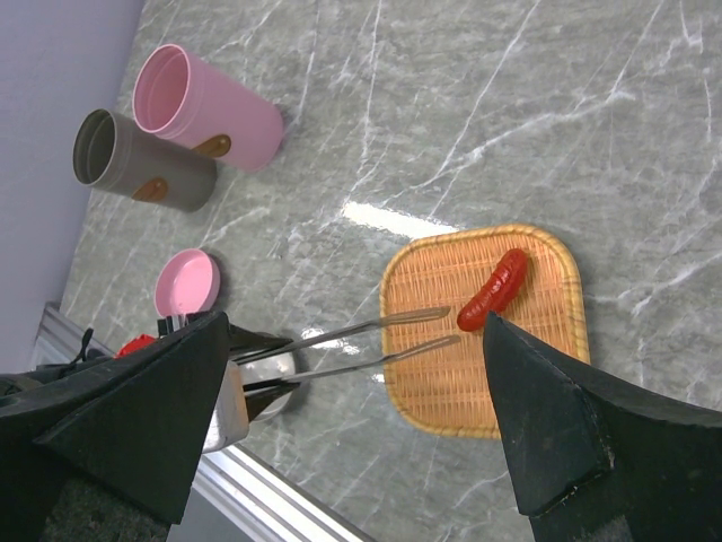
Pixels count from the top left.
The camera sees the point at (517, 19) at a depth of 46.8 cm.
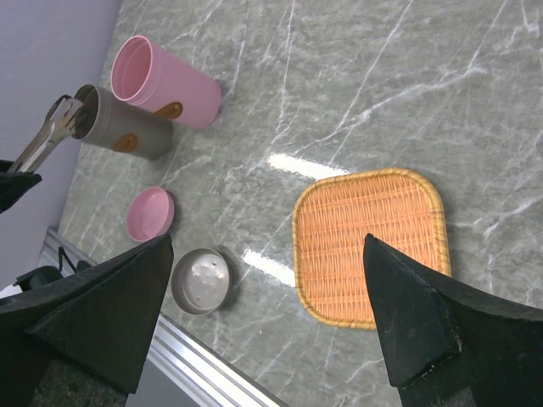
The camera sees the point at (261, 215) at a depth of 54.4 cm.
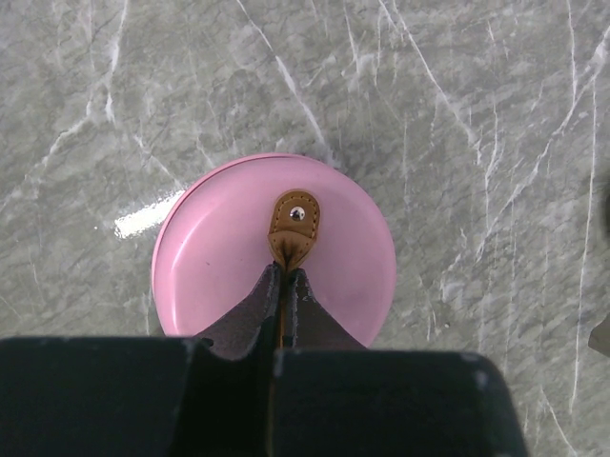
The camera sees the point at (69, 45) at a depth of 28.5 cm.
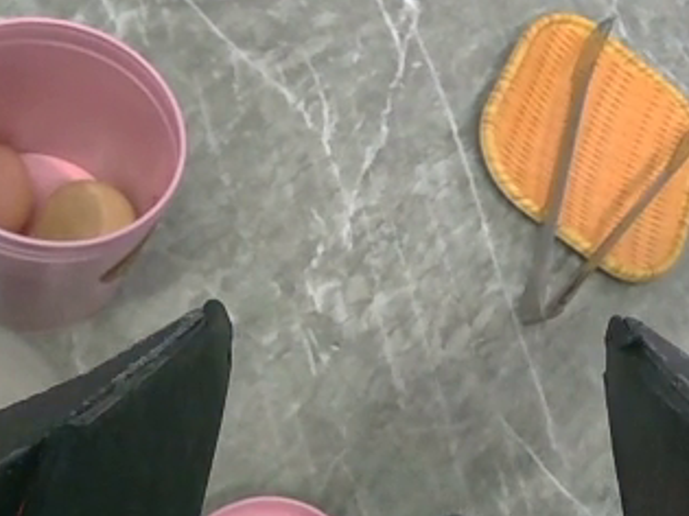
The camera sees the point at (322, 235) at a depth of 57.5 cm.
